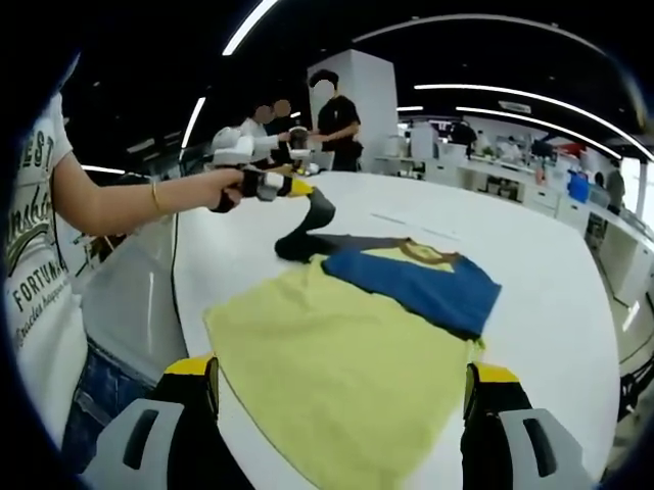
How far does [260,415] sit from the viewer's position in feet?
0.57

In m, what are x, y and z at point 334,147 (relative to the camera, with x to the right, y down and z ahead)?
(-0.026, -0.915, 1.549)

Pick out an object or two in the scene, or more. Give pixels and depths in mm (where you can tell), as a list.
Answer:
- T-shirt [357,347]: 249 mm
- large table [542,275]

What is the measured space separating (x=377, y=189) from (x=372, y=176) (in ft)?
1.27

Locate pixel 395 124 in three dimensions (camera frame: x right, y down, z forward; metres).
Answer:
(0.939, -2.243, 2.896)

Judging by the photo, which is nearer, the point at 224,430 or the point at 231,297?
the point at 224,430

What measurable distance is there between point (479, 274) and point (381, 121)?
3.20m

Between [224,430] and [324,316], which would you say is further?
[324,316]

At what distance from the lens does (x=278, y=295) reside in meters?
0.35

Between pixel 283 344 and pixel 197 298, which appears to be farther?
pixel 197 298

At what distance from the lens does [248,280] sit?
397 mm

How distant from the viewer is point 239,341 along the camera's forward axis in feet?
0.87

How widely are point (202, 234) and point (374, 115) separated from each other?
2983 mm

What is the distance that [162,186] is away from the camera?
218 millimetres

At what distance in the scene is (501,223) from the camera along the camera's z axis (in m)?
0.54

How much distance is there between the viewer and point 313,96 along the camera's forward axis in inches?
107.11

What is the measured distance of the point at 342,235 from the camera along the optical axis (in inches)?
20.72

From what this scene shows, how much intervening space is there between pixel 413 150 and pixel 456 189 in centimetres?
170.2
